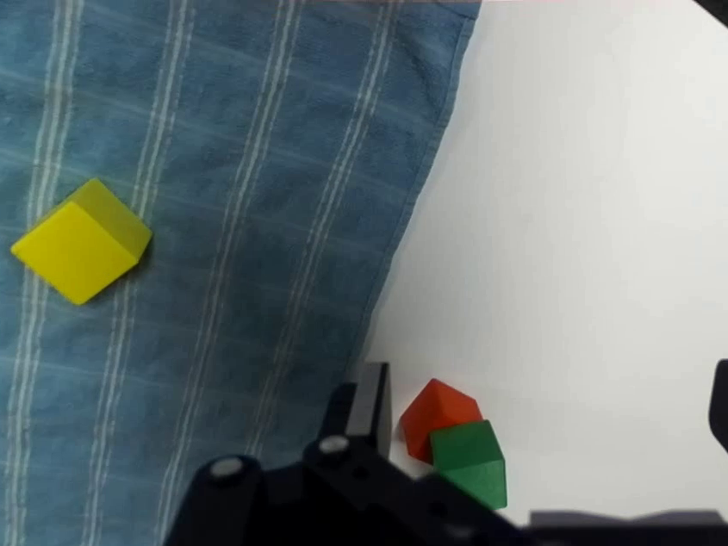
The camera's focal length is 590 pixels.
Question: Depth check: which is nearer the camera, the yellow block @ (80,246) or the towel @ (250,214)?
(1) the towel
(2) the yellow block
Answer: (2)

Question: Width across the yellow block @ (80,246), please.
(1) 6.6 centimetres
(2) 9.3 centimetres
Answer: (1)

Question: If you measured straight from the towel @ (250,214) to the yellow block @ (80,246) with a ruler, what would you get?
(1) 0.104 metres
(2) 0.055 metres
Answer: (1)

